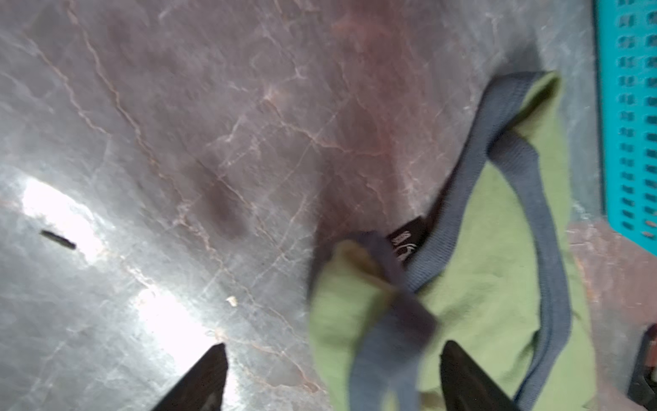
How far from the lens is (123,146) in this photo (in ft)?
0.34

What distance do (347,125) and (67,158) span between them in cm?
10.5

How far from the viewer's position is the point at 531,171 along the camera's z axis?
167 mm

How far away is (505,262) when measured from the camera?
0.19 metres

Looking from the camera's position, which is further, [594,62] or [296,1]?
[594,62]

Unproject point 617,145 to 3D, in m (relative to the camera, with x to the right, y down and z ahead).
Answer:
(0.194, -0.038, 0.186)

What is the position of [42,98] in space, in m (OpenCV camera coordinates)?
(-0.091, -0.032, 0.092)

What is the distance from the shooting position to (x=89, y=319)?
11.6cm

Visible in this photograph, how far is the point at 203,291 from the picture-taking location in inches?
5.07

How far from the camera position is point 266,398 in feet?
0.52

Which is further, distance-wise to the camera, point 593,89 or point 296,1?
point 593,89

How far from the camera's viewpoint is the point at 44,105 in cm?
9.2

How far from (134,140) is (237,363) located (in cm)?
10.8

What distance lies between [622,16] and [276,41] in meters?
0.19

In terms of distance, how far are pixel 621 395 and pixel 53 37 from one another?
61.8cm

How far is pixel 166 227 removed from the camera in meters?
0.12

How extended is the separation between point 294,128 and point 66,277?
10.1cm

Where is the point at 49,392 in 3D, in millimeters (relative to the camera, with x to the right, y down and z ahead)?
(-112, 70, 118)

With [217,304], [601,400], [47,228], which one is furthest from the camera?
[601,400]

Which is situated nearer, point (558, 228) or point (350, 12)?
point (350, 12)

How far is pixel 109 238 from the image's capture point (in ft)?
0.36

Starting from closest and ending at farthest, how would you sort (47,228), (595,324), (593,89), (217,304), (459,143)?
1. (47,228)
2. (217,304)
3. (459,143)
4. (593,89)
5. (595,324)

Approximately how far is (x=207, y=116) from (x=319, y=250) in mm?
76
